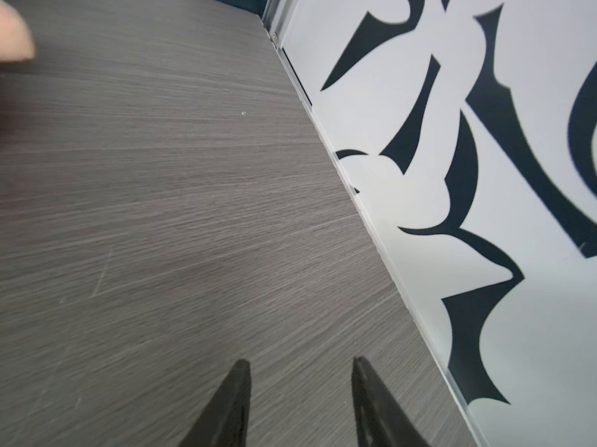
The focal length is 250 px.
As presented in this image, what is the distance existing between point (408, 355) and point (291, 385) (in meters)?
0.13

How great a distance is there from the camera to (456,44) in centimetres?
24.5

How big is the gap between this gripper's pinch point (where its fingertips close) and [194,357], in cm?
9.3

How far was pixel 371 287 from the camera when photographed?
10.06 inches

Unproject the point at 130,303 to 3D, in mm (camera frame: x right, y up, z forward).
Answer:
(-101, -45, 153)

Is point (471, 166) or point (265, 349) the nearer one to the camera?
point (265, 349)

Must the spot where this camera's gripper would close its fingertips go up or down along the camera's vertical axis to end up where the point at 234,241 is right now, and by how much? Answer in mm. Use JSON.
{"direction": "up", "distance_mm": 37}

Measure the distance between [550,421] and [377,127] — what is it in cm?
35.2

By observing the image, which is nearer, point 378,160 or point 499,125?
point 499,125

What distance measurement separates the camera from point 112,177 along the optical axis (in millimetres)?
181

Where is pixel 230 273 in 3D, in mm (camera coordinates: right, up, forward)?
(-51, -36, 189)

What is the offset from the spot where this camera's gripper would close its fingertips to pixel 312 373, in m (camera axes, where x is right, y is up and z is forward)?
(0.009, -0.053, 0.091)

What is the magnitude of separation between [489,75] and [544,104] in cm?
5.2

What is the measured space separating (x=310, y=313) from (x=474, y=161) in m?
0.22

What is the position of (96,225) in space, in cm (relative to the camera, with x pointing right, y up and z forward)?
(-12.8, -0.1, 16.3)

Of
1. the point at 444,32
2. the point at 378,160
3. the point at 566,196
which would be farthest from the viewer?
the point at 378,160

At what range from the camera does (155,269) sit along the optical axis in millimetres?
167

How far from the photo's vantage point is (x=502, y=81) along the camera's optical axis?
221 millimetres

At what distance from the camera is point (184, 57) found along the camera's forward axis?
10.86 inches

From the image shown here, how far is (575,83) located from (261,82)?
11.89 inches

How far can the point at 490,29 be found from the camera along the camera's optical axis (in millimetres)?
222

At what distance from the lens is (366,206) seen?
36.6cm

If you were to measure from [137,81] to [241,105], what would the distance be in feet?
0.32

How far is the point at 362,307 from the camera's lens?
236mm

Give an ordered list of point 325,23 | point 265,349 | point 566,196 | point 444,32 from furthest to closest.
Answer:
point 325,23 → point 444,32 → point 566,196 → point 265,349

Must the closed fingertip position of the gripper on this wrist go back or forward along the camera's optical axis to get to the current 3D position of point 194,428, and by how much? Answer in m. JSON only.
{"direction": "back", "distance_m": 0.026}
